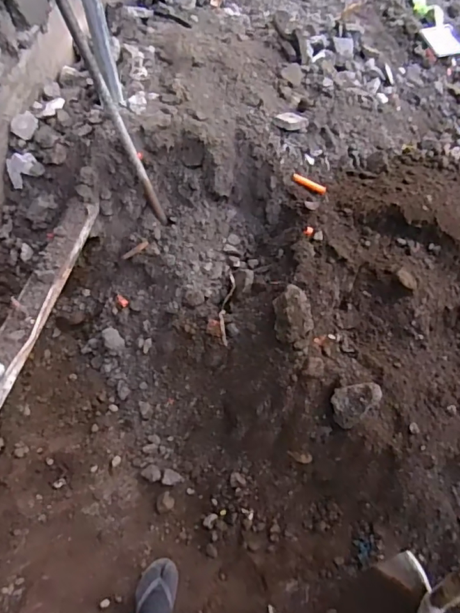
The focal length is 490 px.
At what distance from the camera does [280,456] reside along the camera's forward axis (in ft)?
4.147

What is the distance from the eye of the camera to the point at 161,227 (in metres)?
1.453

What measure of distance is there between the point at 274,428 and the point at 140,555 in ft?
1.589

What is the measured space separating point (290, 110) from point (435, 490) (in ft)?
3.841

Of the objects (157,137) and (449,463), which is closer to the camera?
(449,463)

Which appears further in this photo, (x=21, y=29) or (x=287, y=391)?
(x=21, y=29)

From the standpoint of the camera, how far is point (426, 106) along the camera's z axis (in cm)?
196.7

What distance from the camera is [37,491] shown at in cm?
132.3

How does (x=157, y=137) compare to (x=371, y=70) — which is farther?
(x=371, y=70)

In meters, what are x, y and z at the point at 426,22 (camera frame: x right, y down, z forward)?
(0.837, -1.210, 2.072)

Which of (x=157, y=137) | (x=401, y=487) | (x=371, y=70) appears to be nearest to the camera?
(x=401, y=487)

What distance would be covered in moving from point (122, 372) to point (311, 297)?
60.9cm

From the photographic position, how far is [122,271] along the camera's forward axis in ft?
4.905

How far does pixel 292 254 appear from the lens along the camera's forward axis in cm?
131.1

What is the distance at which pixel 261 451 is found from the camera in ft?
4.186

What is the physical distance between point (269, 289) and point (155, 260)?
0.374m

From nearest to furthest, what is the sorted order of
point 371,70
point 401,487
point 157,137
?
point 401,487, point 157,137, point 371,70

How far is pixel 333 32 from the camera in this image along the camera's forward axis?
184.9 centimetres

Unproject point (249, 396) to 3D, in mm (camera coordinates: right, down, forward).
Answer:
(50, 232, 1246)

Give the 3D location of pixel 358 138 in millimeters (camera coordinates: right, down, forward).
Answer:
(431, -566, 1636)

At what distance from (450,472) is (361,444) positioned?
0.838 ft

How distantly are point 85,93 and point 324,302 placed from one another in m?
0.991

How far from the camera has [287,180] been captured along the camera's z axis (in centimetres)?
141.5
